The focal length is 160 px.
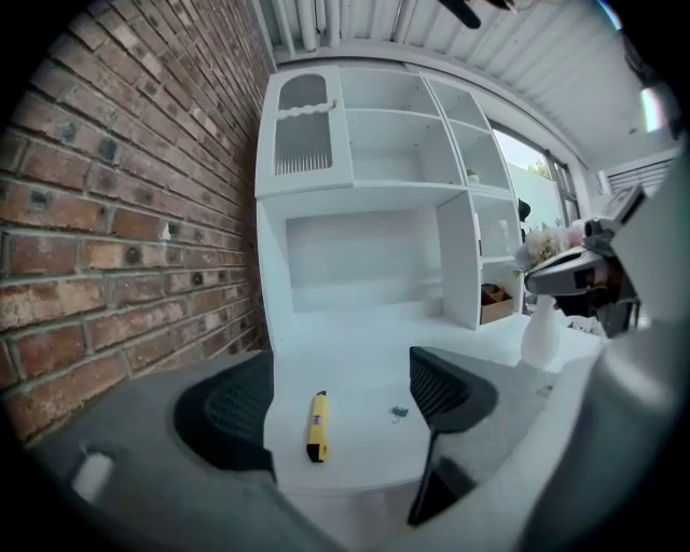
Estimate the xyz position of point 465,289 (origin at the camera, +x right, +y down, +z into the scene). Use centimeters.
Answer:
(46.5, 6.8, 53.4)

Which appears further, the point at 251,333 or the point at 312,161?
the point at 251,333

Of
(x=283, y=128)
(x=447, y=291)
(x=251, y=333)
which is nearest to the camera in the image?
(x=283, y=128)

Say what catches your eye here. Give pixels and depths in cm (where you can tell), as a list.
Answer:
- knife (316, 425)
- clip (399, 411): 23.1 cm
- white vase (539, 334)

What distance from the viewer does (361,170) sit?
2.234 ft

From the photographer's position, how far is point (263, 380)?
0.232 feet

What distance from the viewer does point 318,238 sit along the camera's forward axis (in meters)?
0.76

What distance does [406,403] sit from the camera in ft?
0.83

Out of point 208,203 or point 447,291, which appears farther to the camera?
point 447,291

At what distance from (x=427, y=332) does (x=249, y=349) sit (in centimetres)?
66.9

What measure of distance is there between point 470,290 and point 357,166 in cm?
70.9

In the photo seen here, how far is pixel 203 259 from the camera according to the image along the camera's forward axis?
0.36 m

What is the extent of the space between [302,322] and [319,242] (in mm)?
381

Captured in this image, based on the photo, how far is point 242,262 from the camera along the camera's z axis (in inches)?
21.98

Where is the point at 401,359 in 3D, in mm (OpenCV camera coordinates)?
(163, 245, 407)

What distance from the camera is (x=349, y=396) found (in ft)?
0.97

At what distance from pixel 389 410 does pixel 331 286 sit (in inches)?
22.92

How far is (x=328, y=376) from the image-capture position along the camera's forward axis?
1.206 ft
